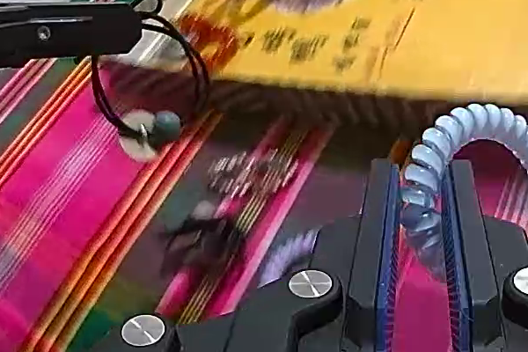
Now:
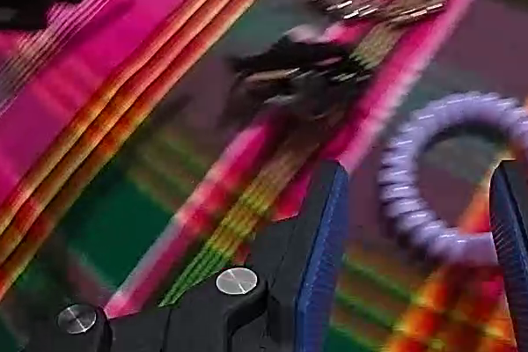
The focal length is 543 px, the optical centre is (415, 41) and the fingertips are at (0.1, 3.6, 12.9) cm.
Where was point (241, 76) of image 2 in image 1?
[168, 242]
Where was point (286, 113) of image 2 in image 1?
[199, 262]
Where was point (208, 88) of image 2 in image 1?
[149, 252]
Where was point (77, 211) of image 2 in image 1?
[76, 341]
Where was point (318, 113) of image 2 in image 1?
[219, 257]
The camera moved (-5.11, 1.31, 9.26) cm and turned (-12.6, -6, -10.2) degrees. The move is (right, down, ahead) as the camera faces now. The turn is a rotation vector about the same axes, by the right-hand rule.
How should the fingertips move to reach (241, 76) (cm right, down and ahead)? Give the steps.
Match in image 1: (168, 242)
Lens distortion: too large to triangulate
Depth ~ 16.6 cm
Right of the camera ~ -5.5 cm
Down from the camera ~ 1.1 cm
From the fingertips = (right, down, depth) - fingertips = (-5.5, 1.1, 16.6) - (0.1, 3.6, 12.9) = (-5.6, -2.5, 3.7) cm
Between the fingers? no
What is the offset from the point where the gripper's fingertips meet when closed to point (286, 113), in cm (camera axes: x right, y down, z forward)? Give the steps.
Match in image 1: (199, 262)
Lens distortion: too large to triangulate
Depth ~ 17.2 cm
Right of the camera ~ -4.2 cm
Down from the camera ~ 2.4 cm
From the fingertips = (right, down, depth) - fingertips = (-4.2, 2.4, 17.2) - (0.1, 3.6, 12.9) = (-4.3, -1.2, 4.3) cm
Between the fingers? no
